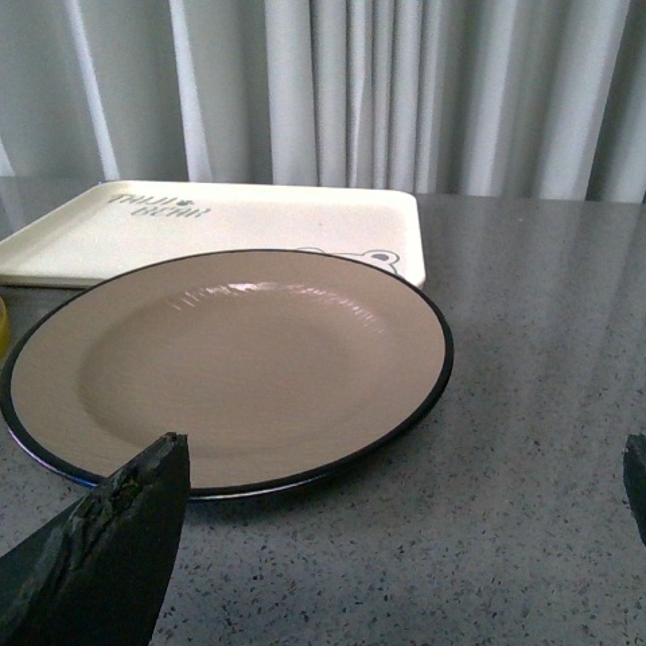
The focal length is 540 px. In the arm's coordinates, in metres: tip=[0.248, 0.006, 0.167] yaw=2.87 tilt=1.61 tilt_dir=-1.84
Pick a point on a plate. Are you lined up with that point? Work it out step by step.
Plate: pixel (230, 364)
Going straight down, the gripper lands: below the picture
Offset right in the picture: about -0.082 m
Offset up in the picture: about 0.193 m
Picture right, in the arm's axes = (cos(yaw), sin(yaw)) = (cos(2.87), sin(2.87)) = (-0.963, 0.268)
Picture up, in the arm's axes = (-sin(yaw), cos(yaw)) = (-0.268, -0.963)
Move = offset right * picture right + offset up * picture up = -0.082 * (-0.963, 0.268) + 0.193 * (-0.268, -0.963) = (0.027, -0.208) m
Target = tip + move = (0.248, 0.006) + (0.027, -0.208) = (0.275, -0.202) m
Length of the move = sqrt(0.027^2 + (-0.208)^2) = 0.210 m
Lined up (within 0.02 m)? 0.210 >= 0.02, so no
